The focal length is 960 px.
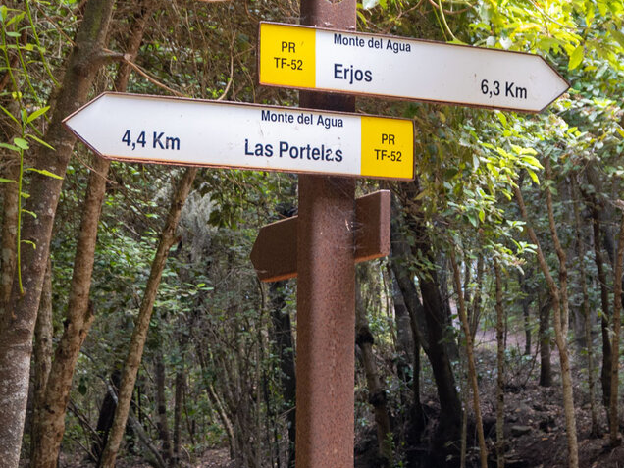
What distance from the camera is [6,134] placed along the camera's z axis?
250 inches

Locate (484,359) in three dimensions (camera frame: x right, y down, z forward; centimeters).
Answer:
(351, 257, 1932)

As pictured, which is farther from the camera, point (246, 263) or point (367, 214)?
point (246, 263)

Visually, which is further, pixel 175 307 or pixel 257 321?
pixel 257 321

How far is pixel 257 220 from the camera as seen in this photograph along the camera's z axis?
12.3 m

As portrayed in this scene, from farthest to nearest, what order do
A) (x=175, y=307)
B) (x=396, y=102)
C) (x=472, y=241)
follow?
(x=175, y=307) → (x=472, y=241) → (x=396, y=102)

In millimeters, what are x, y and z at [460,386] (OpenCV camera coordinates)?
(2466, 2531, 15764)

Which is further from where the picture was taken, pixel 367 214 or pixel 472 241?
pixel 472 241

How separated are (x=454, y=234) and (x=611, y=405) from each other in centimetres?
368

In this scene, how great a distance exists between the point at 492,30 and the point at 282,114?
8.71ft

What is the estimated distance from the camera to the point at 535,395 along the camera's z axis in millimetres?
16093

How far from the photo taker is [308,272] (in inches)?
106

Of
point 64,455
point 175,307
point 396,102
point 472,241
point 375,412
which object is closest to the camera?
point 396,102

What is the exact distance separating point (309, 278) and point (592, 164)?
8051 millimetres

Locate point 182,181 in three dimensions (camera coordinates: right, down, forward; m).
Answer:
(-0.89, -0.37, 6.95)

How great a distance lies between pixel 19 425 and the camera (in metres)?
4.46

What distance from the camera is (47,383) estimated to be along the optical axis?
6.53 m

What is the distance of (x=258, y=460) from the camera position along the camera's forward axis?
54.5 feet

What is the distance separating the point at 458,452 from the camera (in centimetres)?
1353

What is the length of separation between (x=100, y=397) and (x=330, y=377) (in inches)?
706

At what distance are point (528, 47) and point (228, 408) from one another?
13.0 m

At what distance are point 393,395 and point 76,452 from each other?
9.93m

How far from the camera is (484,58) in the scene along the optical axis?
289 cm
